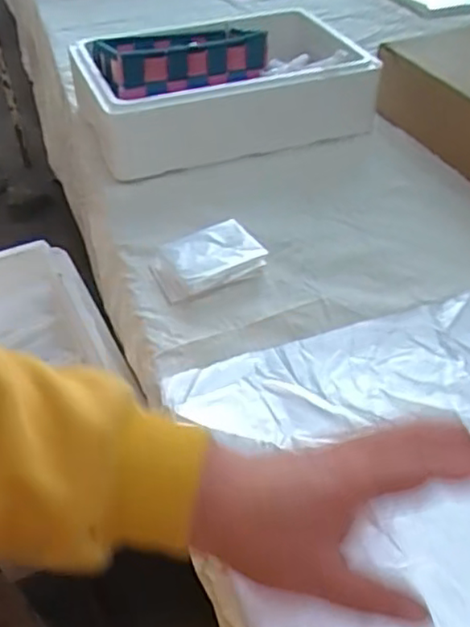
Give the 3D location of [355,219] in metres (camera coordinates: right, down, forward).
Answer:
(0.118, -0.092, 0.645)

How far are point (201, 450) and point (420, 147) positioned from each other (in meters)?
0.53

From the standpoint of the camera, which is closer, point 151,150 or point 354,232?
point 354,232

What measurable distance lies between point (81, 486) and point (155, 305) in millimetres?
281

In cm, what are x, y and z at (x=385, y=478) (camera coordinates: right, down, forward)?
(7.4, 8.2, 32.0)

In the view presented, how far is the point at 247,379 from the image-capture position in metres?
0.50

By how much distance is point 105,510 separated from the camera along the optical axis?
304 mm

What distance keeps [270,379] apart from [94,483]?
0.724 ft

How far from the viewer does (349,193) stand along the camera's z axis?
678mm

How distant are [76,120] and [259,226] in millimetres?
348

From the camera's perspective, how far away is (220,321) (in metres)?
0.55

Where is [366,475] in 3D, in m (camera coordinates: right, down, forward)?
(0.066, 0.082, 0.324)

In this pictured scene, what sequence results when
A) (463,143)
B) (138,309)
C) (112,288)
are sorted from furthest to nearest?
(463,143), (112,288), (138,309)

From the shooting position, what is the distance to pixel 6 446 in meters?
0.30

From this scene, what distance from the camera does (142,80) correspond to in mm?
716

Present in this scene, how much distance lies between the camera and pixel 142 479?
308mm

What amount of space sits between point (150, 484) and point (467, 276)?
0.39m

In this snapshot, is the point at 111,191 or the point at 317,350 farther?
the point at 111,191

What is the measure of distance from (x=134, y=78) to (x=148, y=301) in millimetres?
288

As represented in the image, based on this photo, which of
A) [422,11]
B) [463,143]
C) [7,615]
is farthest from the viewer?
[422,11]

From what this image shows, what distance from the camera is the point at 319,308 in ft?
1.83

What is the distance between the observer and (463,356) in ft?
1.71
